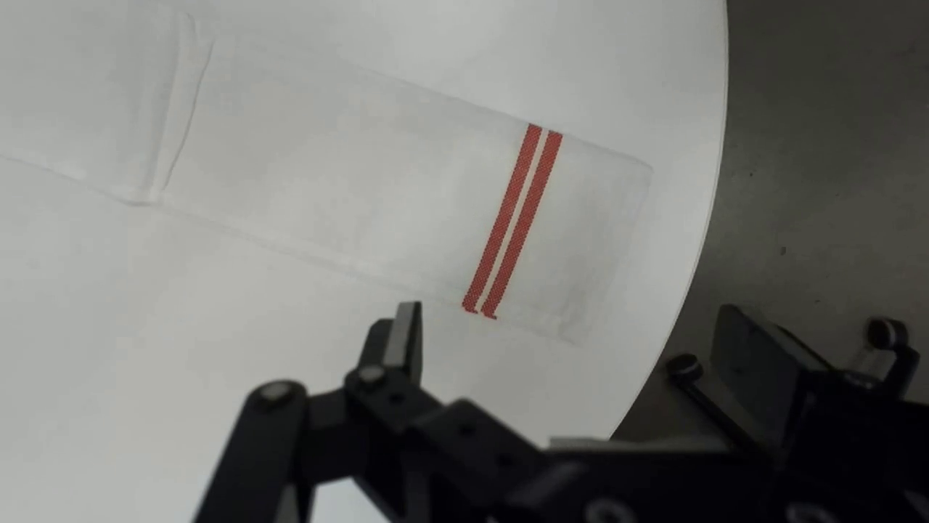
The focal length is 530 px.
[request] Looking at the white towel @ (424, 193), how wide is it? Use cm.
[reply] 13.8
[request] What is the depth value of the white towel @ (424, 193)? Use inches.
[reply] 14.9
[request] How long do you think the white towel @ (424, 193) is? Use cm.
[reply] 32.4
